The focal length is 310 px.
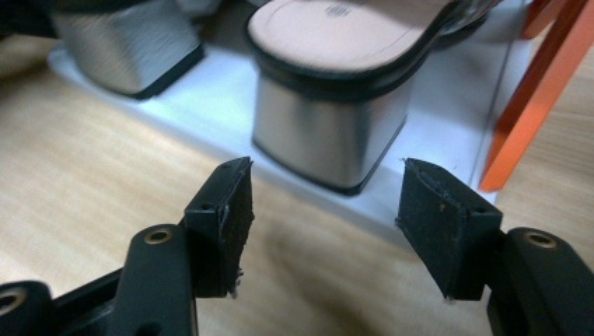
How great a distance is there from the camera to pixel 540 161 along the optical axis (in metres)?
0.14

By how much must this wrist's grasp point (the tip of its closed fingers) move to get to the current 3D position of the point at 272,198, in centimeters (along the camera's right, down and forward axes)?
(-1.9, 0.6, 1.7)

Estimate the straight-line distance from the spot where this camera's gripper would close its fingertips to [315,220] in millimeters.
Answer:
18

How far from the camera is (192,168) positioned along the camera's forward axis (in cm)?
13.9

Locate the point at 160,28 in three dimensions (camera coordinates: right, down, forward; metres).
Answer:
(-0.063, -0.065, 0.141)

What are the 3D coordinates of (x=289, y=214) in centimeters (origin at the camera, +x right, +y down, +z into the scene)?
(-0.3, 1.9, 12.4)

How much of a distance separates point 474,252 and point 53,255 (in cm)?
14.4

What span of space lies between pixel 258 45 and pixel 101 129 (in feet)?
0.37

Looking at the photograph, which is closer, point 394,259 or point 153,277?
point 153,277

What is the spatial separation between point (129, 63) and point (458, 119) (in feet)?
0.49

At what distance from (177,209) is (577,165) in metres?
0.17

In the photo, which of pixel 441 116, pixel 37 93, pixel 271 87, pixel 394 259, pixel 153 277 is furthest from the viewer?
pixel 37 93

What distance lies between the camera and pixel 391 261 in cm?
11.3

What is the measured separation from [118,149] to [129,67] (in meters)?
0.04

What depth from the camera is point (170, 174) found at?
138mm

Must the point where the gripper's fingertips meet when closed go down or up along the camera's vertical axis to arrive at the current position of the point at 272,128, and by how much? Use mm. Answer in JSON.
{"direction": "up", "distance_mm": 20}

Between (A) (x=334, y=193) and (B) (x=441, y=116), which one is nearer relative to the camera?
(A) (x=334, y=193)

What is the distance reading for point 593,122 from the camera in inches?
5.78

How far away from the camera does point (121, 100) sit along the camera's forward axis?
15.5 centimetres

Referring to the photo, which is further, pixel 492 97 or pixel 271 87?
pixel 492 97

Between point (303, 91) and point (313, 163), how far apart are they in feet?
0.10

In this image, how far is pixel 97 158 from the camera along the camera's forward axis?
144 mm

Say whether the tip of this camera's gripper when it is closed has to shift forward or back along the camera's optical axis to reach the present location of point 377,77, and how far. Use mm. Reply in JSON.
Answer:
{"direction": "back", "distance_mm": 34}

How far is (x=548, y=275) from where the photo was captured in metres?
0.05

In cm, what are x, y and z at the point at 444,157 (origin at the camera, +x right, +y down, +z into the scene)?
(6.1, -0.4, 12.5)

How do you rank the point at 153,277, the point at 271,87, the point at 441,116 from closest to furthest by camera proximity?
the point at 153,277 < the point at 271,87 < the point at 441,116

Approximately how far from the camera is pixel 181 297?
4.8 centimetres
